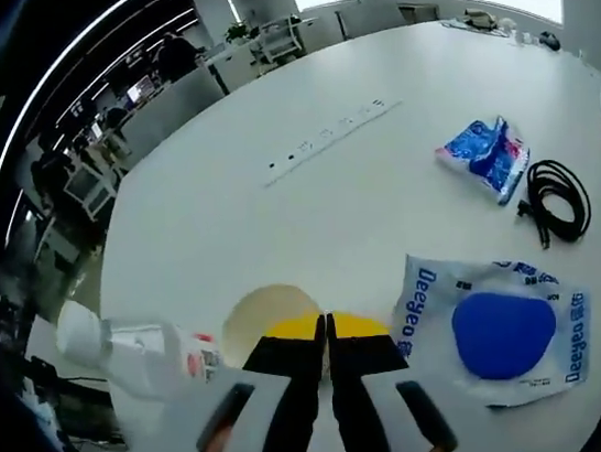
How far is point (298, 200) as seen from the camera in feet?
0.96

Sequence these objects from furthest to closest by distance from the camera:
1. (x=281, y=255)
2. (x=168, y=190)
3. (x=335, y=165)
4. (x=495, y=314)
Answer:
1. (x=168, y=190)
2. (x=335, y=165)
3. (x=281, y=255)
4. (x=495, y=314)

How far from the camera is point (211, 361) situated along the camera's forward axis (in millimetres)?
122

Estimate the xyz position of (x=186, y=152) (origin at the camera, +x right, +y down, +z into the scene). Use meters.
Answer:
(-0.301, -0.183, 0.534)

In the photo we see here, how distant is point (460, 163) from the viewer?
0.21m

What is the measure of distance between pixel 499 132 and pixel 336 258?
0.868ft

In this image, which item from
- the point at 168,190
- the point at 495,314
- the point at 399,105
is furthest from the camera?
the point at 168,190

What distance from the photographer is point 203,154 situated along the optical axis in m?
0.48

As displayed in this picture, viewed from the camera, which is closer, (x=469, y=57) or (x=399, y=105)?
(x=399, y=105)

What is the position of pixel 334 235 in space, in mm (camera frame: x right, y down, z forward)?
(36, 10, 246)

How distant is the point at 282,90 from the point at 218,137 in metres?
0.22

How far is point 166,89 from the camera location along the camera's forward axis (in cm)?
69.1

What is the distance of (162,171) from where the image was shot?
1.750 feet

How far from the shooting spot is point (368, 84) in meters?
0.43

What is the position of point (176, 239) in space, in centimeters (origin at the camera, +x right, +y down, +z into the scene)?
(-20.2, 2.5, 34.1)

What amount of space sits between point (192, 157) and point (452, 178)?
529 millimetres

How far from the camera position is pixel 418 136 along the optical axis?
288 mm

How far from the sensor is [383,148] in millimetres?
296

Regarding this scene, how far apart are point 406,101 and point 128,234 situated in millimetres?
642

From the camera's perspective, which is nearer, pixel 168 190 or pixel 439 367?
pixel 439 367

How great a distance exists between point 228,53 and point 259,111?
2628 millimetres

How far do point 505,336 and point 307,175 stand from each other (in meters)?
0.30

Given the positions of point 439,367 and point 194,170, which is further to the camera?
point 194,170
